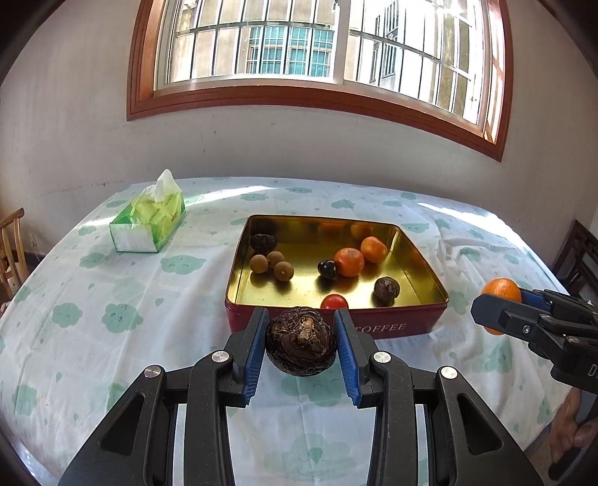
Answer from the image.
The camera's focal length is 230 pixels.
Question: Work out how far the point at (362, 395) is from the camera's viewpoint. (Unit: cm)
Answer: 7 centimeters

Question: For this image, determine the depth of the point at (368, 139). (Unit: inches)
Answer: 27 inches

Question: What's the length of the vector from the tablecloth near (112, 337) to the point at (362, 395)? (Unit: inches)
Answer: 10 inches

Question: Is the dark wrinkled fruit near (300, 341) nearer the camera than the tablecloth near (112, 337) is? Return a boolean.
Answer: True

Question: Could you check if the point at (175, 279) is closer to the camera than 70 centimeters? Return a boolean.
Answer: True

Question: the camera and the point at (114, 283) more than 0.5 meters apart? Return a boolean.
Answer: False

